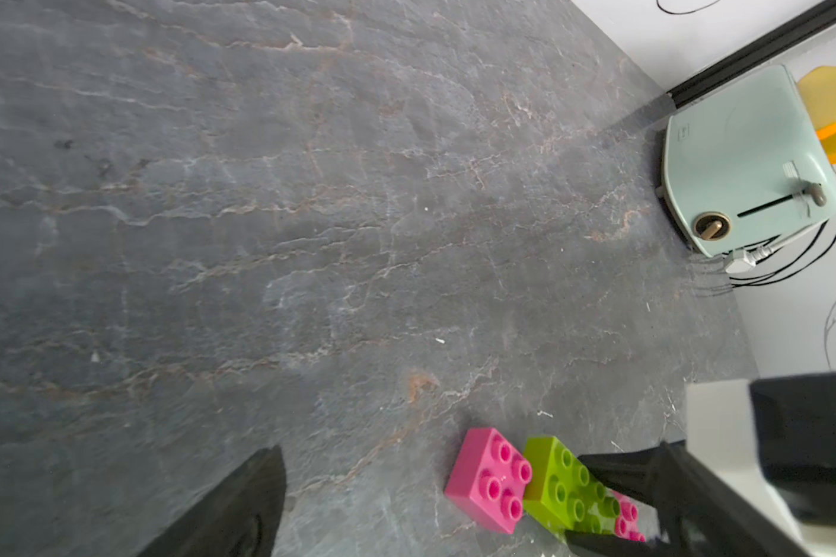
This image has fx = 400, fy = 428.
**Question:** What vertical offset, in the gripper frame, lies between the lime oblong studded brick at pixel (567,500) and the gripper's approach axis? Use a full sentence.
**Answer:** The tool-frame vertical offset from the gripper line to the lime oblong studded brick at pixel (567,500) comes out to 0.113 m down.

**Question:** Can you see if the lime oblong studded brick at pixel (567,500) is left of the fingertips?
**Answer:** No.

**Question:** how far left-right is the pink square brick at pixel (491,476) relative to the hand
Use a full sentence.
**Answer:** The lateral move that lines the hand up with the pink square brick at pixel (491,476) is 0.012 m right.

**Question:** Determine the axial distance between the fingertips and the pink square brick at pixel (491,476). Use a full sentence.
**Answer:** Depth-wise, along the approach, the pink square brick at pixel (491,476) lies in front of the fingers by 0.058 m.

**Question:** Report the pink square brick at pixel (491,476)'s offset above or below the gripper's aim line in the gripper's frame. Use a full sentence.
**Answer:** On the wrist cam picture, the pink square brick at pixel (491,476) is away from where the fingers aim, vertically, by 0.089 m down.

